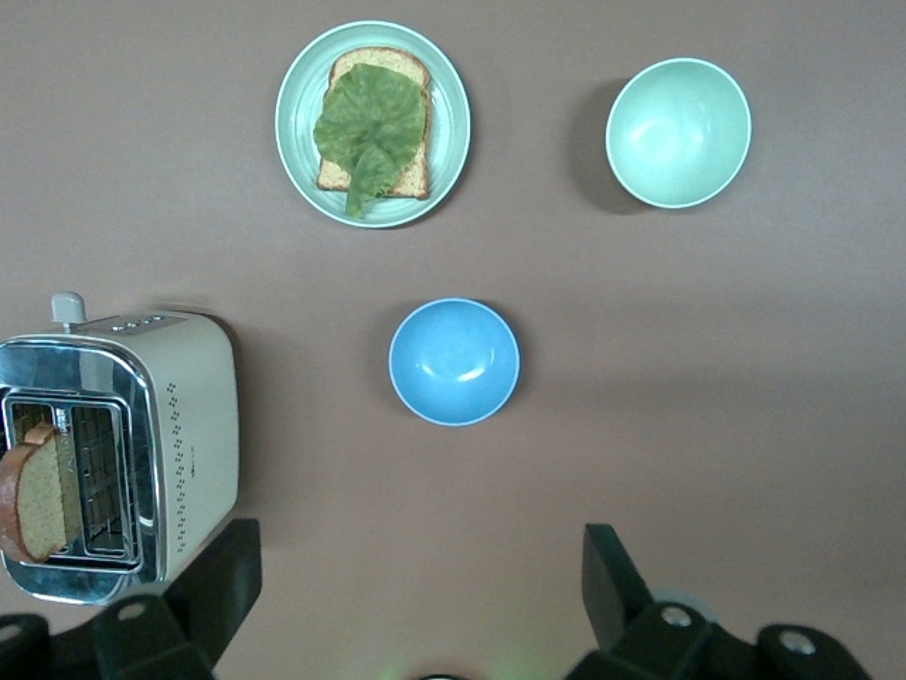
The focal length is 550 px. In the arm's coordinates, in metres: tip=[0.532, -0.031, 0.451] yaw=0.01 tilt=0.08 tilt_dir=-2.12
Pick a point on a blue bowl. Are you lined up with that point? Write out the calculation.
Blue bowl: pixel (455, 350)
Spot straight below the gripper: (466, 338)
Error right in the picture ≈ -0.012 m
Error up in the picture ≈ -0.013 m
Picture right, in the arm's axes = (cos(yaw), sin(yaw)) = (cos(0.01), sin(0.01)) = (1.000, 0.010)
Picture up, in the arm's axes = (-sin(yaw), cos(yaw)) = (-0.010, 1.000)
Move = error right · picture right + error up · picture up = -0.012 · (1.000, 0.010) + (-0.013) · (-0.010, 1.000) = (-0.012, -0.013) m
Goal = tip + move = (0.532, -0.031) + (-0.012, -0.013) = (0.520, -0.044) m
Length of the move = √((-0.012)² + (-0.013)²) = 0.018 m
Lined up (within 0.02 m)? 0.018 < 0.02, so yes
